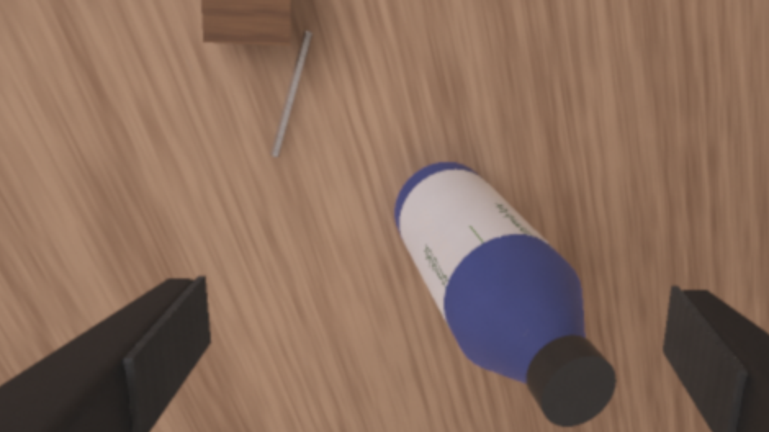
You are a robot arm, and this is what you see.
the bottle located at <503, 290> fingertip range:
13.8cm
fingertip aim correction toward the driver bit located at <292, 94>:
7.9cm to the left, 0.6cm up
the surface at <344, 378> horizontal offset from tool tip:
6.4cm to the left
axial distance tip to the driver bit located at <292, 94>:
21.7cm
